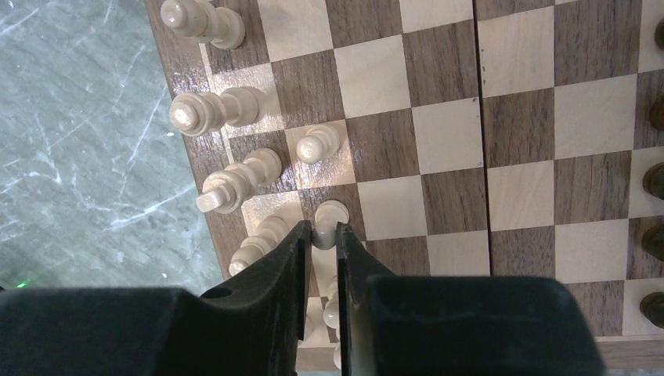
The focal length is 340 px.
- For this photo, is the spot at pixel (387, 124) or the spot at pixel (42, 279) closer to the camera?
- the spot at pixel (387, 124)
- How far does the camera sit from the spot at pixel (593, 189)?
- 14.6 cm
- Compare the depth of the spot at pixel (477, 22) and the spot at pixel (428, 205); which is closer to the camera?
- the spot at pixel (477, 22)
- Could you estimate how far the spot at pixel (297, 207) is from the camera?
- 17.2 cm
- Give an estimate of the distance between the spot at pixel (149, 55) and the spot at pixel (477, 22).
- 17.0 cm
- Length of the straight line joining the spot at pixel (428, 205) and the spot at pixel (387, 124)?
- 4.3 cm
